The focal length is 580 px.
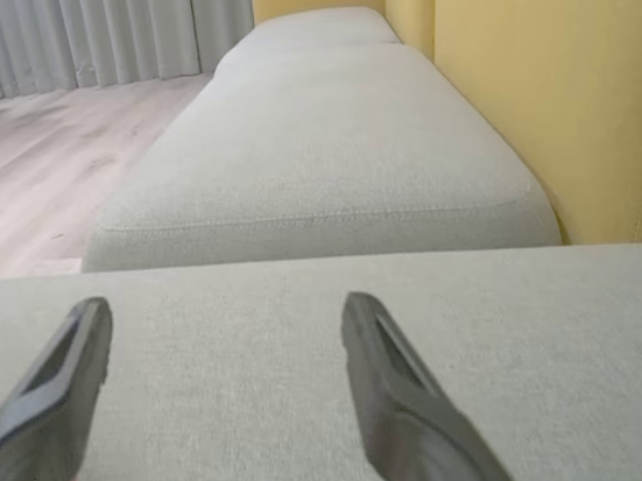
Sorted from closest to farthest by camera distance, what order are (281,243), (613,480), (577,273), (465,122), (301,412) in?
(613,480) < (301,412) < (577,273) < (281,243) < (465,122)

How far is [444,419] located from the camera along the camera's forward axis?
0.084 metres

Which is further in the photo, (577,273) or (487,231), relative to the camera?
(487,231)

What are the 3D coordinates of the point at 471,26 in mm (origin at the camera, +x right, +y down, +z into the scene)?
(272, -398, 1148)

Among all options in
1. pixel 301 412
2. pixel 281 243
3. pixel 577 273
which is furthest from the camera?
pixel 281 243

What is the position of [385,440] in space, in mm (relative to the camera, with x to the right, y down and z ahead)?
(9, 30, 87)

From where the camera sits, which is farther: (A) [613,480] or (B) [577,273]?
(B) [577,273]

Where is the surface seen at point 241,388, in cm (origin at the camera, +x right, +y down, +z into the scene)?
(-4.4, 8.2, 31.2)

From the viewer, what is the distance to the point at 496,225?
662 mm

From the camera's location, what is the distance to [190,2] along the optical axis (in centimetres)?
365.3

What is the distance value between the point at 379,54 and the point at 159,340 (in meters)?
1.210

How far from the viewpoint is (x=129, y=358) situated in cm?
34.1

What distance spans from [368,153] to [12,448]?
2.278 feet

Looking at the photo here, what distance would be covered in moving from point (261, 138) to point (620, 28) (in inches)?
17.24

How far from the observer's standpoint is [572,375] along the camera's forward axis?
0.323 metres

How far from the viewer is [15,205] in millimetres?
1768

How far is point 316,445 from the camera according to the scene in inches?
10.79

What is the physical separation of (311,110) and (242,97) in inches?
8.27

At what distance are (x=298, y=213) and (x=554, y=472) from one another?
43.7 cm

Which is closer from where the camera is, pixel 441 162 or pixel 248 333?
pixel 248 333

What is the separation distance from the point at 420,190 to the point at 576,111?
180 mm

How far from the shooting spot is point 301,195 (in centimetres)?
67.8

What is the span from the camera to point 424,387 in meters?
0.092
